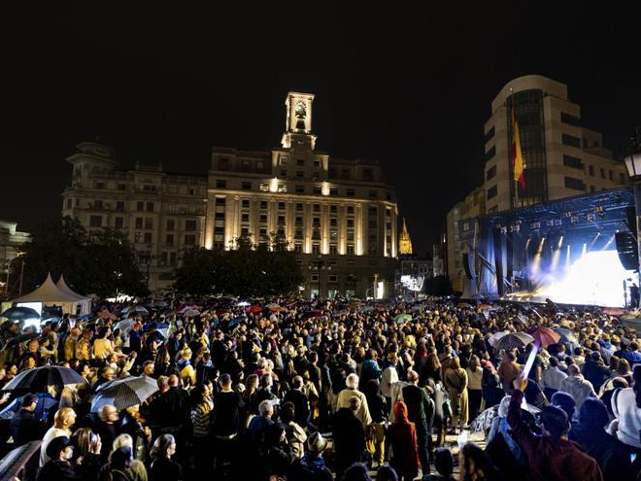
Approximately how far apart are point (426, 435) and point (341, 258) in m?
66.3

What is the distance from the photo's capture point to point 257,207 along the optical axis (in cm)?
7167

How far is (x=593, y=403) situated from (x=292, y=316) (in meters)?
16.4

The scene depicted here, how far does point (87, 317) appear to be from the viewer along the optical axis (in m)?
18.1

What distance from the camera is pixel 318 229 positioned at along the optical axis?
73.5m

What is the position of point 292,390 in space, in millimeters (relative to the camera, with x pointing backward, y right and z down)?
(-6778, -479, 2527)

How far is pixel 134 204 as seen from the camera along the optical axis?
7000 cm

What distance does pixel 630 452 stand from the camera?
465 cm

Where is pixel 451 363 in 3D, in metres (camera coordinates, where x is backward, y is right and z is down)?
(-8.20, 2.60, 2.47)

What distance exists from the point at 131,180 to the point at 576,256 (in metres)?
68.5

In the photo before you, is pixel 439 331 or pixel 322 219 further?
pixel 322 219

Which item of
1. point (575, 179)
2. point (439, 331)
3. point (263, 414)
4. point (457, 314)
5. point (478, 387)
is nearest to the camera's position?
point (263, 414)

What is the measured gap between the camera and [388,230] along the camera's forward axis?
3052 inches

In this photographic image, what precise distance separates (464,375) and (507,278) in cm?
2570

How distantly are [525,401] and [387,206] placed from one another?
72279mm

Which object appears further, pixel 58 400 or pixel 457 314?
pixel 457 314

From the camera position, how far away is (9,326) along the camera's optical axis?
14.7 m

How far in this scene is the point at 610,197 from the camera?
2449 centimetres

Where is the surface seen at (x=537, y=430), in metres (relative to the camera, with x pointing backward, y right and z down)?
(-4.15, 2.17, 1.91)

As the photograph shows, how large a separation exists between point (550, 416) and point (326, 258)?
2706 inches

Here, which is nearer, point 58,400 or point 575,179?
point 58,400

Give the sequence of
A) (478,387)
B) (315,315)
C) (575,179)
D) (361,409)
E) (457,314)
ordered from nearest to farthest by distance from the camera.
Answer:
1. (361,409)
2. (478,387)
3. (315,315)
4. (457,314)
5. (575,179)

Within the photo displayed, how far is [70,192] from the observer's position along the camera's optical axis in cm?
6770
